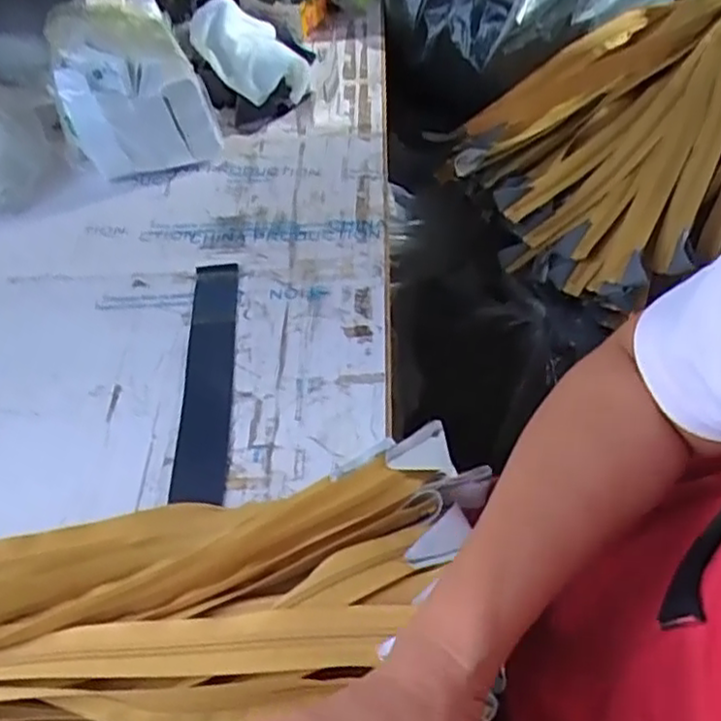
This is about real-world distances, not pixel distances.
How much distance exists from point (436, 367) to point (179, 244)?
1.226ft

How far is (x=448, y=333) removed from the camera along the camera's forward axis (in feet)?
2.919

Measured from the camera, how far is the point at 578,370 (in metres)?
0.401

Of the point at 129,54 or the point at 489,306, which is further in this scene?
the point at 489,306

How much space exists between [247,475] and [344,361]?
0.122 meters

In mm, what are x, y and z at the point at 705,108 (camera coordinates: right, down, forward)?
(375, -272, 768)

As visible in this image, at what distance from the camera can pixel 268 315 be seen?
59.9cm

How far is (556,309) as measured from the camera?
0.889 metres

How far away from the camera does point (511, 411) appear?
0.910m

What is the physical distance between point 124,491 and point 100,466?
33mm

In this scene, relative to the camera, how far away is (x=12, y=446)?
21.75 inches

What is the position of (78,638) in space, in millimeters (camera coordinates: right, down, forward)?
(-159, 156, 391)

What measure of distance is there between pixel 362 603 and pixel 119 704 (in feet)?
0.448

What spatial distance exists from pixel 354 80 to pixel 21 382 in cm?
50.6

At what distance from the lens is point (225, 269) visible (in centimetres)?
63.8

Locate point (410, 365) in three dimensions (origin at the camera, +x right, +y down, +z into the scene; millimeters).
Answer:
(65, 7, 905)

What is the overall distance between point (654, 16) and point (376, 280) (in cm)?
60.1

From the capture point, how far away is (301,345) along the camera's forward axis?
1.887 ft

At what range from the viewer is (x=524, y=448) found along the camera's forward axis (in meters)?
0.392

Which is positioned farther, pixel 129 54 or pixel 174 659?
pixel 129 54

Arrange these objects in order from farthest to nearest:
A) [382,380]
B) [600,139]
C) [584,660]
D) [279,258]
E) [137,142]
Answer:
[600,139]
[137,142]
[279,258]
[382,380]
[584,660]

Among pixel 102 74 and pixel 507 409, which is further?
pixel 507 409

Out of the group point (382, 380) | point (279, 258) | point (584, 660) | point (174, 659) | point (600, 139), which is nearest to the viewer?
point (174, 659)
